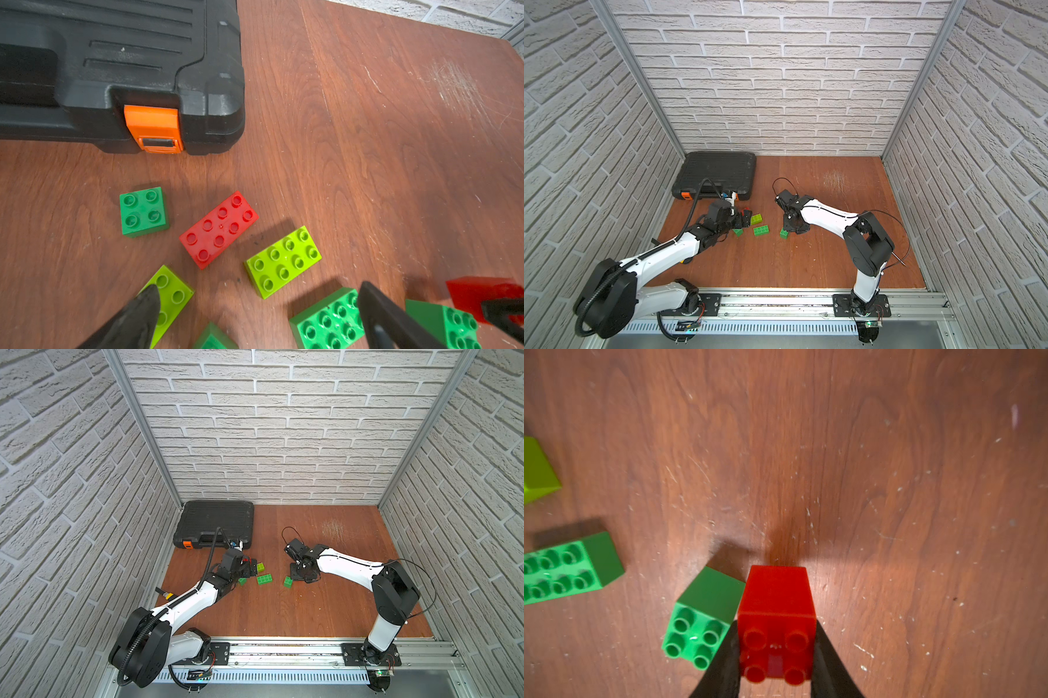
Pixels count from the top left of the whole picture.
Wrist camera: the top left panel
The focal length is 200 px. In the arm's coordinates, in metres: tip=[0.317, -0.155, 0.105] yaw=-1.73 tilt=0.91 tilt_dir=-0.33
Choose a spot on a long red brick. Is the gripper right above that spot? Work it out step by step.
Long red brick: pixel (219, 228)
Spot straight below the gripper: (237, 281)
Gap right in the picture: about -0.019 m
Gap up in the picture: about 0.039 m
Picture right, in the arm's axes = (cos(yaw), sin(yaw)) = (cos(-1.73), sin(-1.73)) = (-0.159, -0.987)
Picture up, in the arm's axes = (-sin(yaw), cos(yaw)) = (0.987, -0.159)
Move = gap right * picture right + gap up * picture up = -0.019 * (-0.159, -0.987) + 0.039 * (0.987, -0.159) = (0.042, 0.013) m
New position = tip + move = (0.317, -0.155) + (0.042, 0.013) = (0.359, -0.142) m
Length of the move = sqrt(0.042^2 + 0.013^2) = 0.044 m
Lined up (within 0.02 m)? 0.044 >= 0.02, so no
